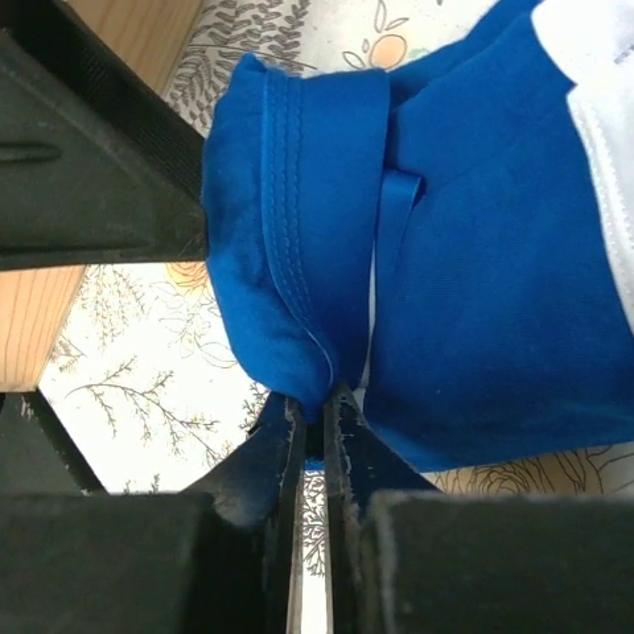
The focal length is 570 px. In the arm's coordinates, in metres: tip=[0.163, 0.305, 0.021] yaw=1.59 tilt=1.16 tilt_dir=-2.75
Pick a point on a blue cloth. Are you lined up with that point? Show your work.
Blue cloth: at (420, 159)
Spot straight below the gripper: (316, 393)
Error right in the picture ≈ 0.035 m
Error up in the picture ≈ 0.053 m
Picture right, in the arm's axes = (cos(yaw), sin(yaw)) = (cos(1.59), sin(1.59)) = (-0.019, 1.000)
Picture up, in the arm's axes = (-sin(yaw), cos(yaw)) = (-1.000, -0.019)
Move = error right × picture right + error up × picture up = 0.035 × (-0.019, 1.000) + 0.053 × (-1.000, -0.019) = (-0.054, 0.034) m
Target = tip + move = (0.163, 0.305) + (-0.054, 0.034) = (0.109, 0.339) m
Distance to move = √((-0.054)² + 0.034²) = 0.064 m
Lined up (within 0.02 m)? 0.064 ≥ 0.02, so no
